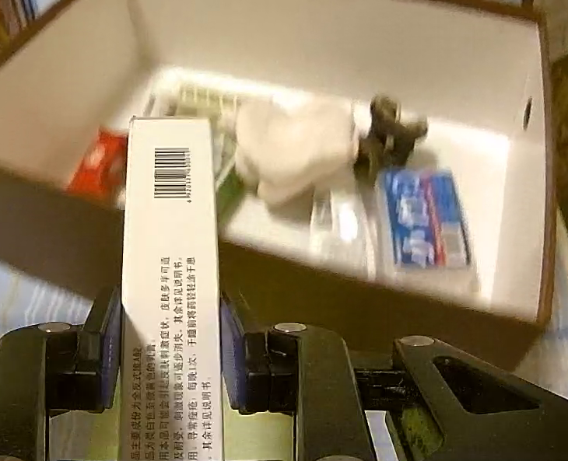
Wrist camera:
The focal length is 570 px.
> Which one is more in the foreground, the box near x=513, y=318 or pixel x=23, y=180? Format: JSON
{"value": "box near x=513, y=318"}
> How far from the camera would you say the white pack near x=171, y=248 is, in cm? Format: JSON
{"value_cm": 14.1}
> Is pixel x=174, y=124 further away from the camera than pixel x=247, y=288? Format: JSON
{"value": false}
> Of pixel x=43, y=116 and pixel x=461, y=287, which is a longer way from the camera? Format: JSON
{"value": "pixel x=43, y=116"}
